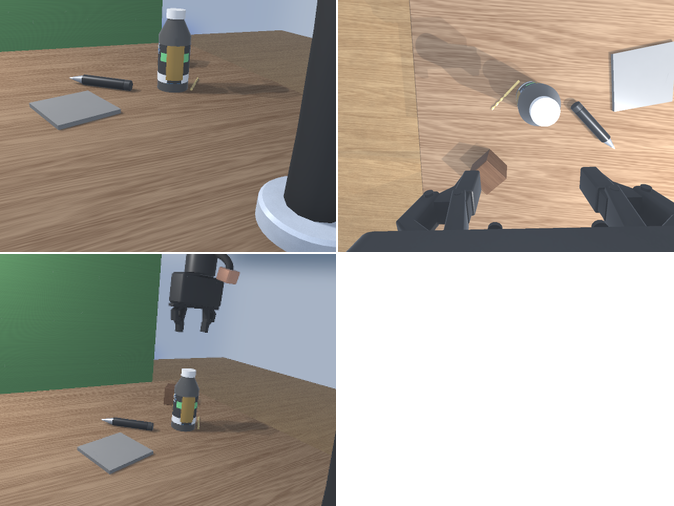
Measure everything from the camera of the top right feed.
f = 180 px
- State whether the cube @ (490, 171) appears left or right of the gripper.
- left
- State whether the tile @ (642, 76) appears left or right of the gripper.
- right
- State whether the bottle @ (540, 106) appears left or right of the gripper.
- right
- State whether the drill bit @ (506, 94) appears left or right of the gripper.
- left
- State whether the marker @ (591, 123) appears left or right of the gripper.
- right
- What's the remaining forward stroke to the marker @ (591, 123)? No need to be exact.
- 19 cm
